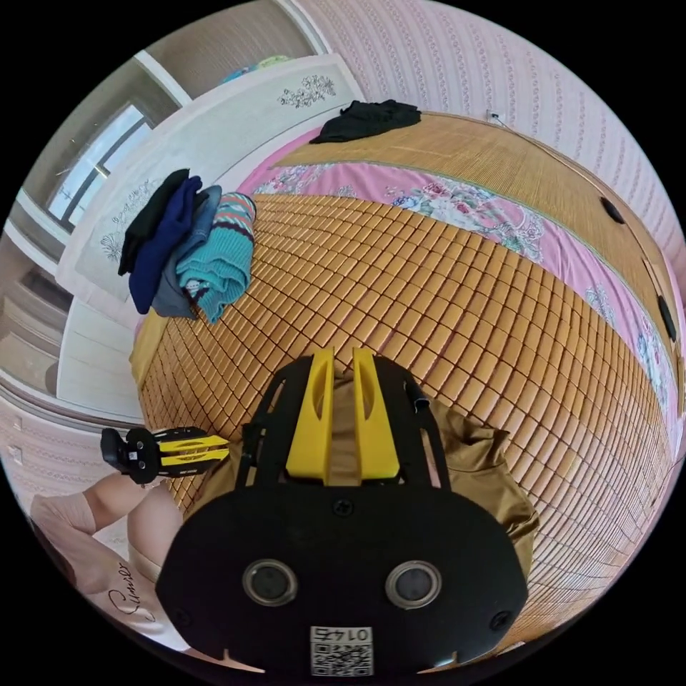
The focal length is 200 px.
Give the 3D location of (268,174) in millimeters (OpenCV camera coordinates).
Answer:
(-297, -713, 609)

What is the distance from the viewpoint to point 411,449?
0.208ft

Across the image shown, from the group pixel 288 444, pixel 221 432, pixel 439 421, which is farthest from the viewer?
pixel 221 432

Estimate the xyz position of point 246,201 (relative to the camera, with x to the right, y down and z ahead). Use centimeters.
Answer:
(-23.8, -37.0, 39.4)

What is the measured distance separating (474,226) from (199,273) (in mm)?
522

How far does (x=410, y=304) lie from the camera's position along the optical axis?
262 mm

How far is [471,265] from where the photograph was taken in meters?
0.248

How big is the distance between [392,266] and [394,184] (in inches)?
10.25

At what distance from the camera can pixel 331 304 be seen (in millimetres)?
299

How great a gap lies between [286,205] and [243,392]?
48.4 centimetres

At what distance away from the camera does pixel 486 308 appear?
22.5 centimetres

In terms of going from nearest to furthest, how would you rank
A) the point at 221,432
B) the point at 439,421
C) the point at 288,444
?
the point at 288,444, the point at 439,421, the point at 221,432

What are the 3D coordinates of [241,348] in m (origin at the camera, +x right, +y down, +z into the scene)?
(-0.177, 0.000, 0.332)

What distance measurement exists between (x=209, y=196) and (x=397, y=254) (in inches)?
17.69

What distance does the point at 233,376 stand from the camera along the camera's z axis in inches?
12.56

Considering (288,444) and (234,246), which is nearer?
(288,444)

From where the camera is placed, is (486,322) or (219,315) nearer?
(486,322)

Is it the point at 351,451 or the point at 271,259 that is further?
the point at 271,259

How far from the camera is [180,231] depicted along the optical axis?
249mm

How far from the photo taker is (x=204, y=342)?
0.375 m

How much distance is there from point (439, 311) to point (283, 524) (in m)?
0.269

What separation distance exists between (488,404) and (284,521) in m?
0.242

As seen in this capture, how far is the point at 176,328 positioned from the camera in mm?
444
